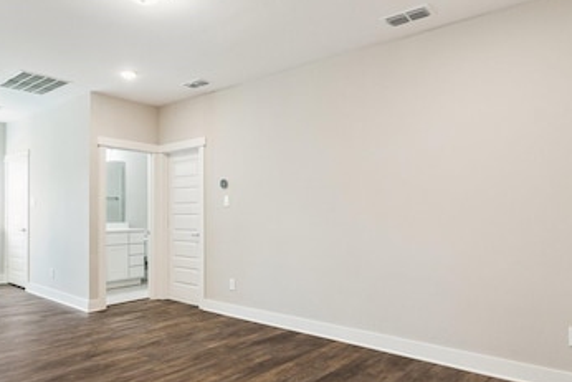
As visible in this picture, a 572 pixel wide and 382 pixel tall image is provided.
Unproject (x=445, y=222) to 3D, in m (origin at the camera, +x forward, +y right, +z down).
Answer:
(3.60, 1.29, 0.27)

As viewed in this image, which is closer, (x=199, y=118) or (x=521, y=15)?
(x=521, y=15)

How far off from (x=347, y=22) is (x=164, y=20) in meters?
1.52

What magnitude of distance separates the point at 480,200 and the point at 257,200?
2346mm

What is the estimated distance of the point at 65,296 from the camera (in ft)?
17.4

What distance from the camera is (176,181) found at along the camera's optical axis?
583 centimetres

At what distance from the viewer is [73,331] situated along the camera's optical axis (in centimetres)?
406

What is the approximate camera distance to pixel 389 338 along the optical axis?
3817 millimetres

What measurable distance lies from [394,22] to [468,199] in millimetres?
1574

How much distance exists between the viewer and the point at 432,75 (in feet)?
12.3

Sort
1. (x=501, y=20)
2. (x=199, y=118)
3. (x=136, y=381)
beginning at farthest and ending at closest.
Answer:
(x=199, y=118)
(x=501, y=20)
(x=136, y=381)

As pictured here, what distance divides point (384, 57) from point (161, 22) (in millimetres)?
2031

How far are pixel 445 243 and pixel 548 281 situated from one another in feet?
2.40

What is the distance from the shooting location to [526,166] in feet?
10.8

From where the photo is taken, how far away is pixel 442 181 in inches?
143

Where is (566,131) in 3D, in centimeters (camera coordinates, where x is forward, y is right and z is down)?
(316, 192, -40)

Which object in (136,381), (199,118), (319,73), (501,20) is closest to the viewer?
(136,381)

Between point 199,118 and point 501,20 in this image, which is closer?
point 501,20

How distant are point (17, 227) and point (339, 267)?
5607 millimetres

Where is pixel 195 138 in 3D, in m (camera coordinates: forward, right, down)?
(5.51, -1.25, -0.70)

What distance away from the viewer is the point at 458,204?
3.55m

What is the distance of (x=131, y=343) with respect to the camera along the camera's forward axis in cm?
377

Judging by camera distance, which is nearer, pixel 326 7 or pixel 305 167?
pixel 326 7
